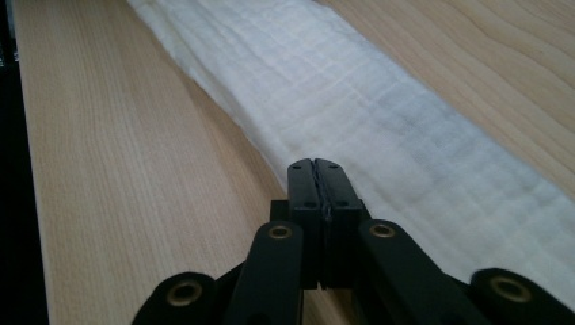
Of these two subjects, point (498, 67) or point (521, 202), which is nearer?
point (521, 202)

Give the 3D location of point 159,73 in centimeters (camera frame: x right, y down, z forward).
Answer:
(-6.8, -4.7, 15.7)

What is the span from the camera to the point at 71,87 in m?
0.160

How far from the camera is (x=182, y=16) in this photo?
0.565ft

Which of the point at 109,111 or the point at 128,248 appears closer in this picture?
the point at 128,248

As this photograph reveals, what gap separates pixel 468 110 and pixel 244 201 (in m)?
0.106

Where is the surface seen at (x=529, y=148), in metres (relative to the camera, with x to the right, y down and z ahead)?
(0.100, -0.006, 0.120)

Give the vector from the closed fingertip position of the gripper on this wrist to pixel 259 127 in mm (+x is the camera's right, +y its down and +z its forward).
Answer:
(-21, -22, 18)

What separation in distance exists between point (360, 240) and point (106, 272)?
0.103 m

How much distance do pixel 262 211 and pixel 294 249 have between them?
5.8 centimetres

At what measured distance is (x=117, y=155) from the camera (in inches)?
5.44

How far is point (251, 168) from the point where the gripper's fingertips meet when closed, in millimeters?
29

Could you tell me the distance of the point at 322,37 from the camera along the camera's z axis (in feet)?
0.509

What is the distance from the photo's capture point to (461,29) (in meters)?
0.150

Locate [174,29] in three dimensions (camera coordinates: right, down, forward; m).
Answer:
(-0.065, -0.077, 0.169)

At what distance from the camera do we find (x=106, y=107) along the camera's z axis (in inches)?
5.95

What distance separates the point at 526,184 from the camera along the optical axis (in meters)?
0.114

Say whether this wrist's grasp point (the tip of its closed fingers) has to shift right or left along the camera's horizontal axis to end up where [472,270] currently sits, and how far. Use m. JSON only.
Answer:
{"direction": "right", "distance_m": 0.049}

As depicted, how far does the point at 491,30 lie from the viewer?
0.148m

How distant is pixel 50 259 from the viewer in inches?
4.72

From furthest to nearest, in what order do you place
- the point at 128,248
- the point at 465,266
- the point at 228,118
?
the point at 228,118, the point at 128,248, the point at 465,266

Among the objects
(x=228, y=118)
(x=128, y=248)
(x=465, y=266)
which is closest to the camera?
(x=465, y=266)

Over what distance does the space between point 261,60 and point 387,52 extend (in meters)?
0.064

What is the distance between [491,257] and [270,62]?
126 mm

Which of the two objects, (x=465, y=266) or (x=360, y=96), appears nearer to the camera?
(x=465, y=266)

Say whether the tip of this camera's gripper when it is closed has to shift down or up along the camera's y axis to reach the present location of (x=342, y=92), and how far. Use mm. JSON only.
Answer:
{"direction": "up", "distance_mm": 36}

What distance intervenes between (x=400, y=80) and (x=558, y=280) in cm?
9.6
